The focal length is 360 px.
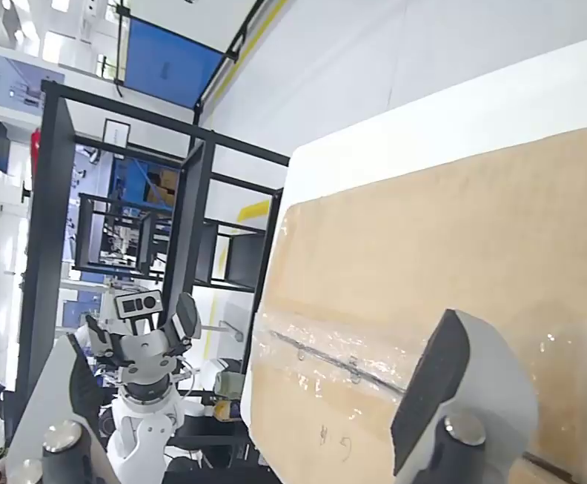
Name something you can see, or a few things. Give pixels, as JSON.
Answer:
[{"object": "box", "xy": [474, 258]}]

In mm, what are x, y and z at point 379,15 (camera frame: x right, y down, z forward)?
(355, -948, 1656)

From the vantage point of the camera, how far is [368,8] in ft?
5.73

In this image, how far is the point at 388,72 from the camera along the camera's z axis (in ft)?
4.96

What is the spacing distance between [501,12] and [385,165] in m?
0.96

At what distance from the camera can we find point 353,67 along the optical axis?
5.706 ft

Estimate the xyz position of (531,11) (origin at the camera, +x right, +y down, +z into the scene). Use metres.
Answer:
(0.634, -0.613, 1.035)

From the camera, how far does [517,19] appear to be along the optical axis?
1.06 meters

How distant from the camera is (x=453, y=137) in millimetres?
410

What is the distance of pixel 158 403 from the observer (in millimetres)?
476

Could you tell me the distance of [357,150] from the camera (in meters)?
0.57

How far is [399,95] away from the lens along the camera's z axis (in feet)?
4.67
